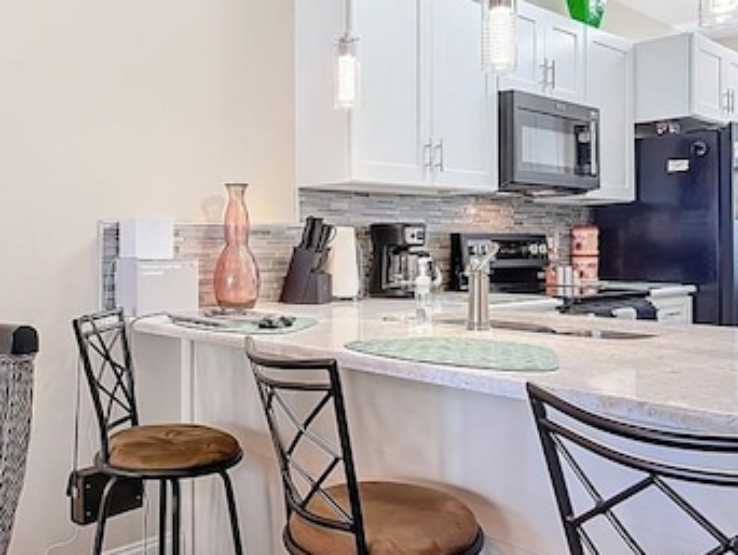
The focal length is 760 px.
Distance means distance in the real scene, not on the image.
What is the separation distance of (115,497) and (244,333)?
859 millimetres

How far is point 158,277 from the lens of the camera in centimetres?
253

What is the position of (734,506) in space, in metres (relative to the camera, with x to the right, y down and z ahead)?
(0.63, 0.39, 1.36)

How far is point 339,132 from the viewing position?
9.64 ft

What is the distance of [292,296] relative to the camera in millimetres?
3001

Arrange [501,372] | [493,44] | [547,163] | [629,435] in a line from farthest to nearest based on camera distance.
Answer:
1. [547,163]
2. [493,44]
3. [501,372]
4. [629,435]

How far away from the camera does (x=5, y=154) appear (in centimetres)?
231

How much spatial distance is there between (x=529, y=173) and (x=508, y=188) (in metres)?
0.12

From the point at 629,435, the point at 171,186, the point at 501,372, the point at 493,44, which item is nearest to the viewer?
the point at 629,435

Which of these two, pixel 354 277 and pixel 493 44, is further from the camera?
pixel 354 277

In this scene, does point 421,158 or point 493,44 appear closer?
point 493,44

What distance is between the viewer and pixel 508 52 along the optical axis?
2.31 metres

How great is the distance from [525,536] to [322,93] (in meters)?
1.93

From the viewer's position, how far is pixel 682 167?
4241mm

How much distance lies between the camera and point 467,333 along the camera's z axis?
2074 millimetres

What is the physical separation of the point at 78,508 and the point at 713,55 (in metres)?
4.01

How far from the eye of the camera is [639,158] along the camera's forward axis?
4457 millimetres

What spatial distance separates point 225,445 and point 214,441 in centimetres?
4

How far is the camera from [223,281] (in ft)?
8.97

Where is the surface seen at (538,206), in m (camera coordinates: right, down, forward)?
(0.97, -0.42, 4.45)

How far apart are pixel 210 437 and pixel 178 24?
4.95 ft

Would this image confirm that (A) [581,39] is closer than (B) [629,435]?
No

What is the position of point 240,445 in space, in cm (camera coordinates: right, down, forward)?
(-40, 51, 236)
